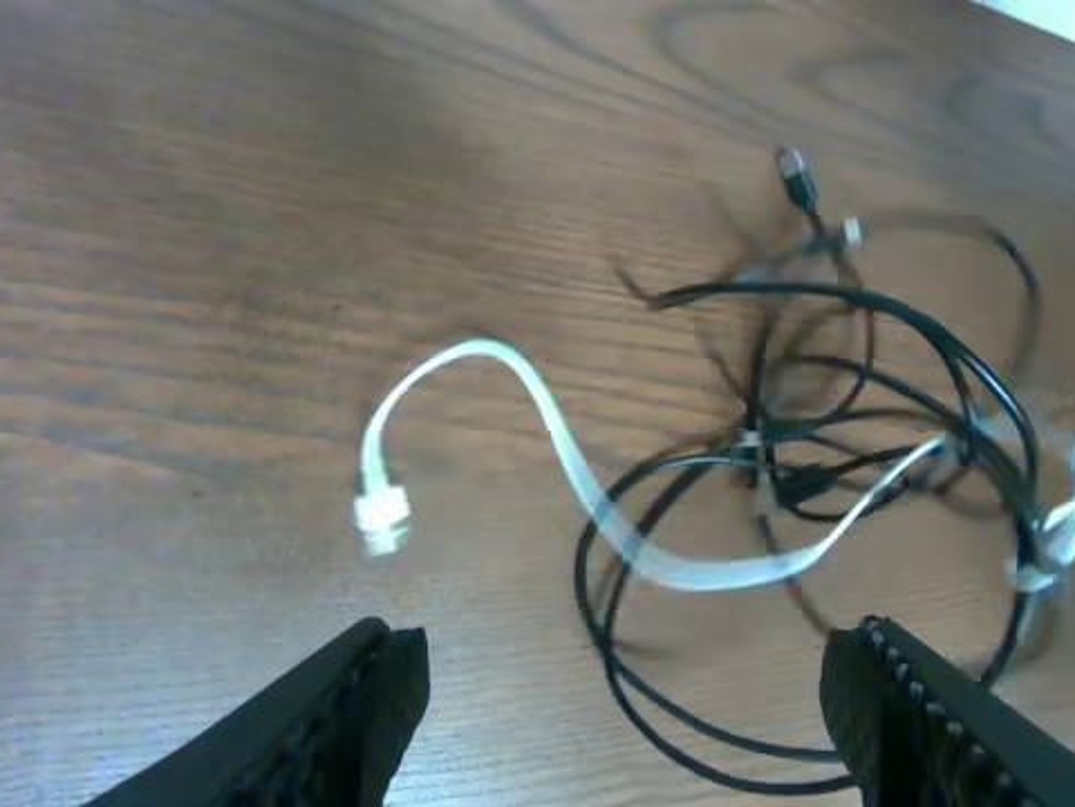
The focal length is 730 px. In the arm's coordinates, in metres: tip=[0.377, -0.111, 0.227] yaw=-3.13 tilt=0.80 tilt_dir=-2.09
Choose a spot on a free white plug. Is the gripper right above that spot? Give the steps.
Free white plug: pixel (384, 518)
Going straight down, the gripper lands at: (361, 587)
Offset right in the picture ≈ 0.006 m
Offset up in the picture ≈ 0.029 m
Picture right, in the arm's axes = (cos(yaw), sin(yaw)) = (cos(-3.13), sin(-3.13)) = (-1.000, -0.012)
Picture up, in the arm's axes = (-sin(yaw), cos(yaw)) = (0.012, -1.000)
Move = offset right · picture right + offset up · picture up = 0.006 · (-1.000, -0.012) + 0.029 · (0.012, -1.000) = (-0.006, -0.029) m
New position = tip + move = (0.377, -0.111) + (-0.006, -0.029) = (0.371, -0.140) m
Length of the move = √((-0.006)² + (-0.029)²) = 0.030 m
Lined up (within 0.02 m)? 0.030 ≥ 0.02, so no
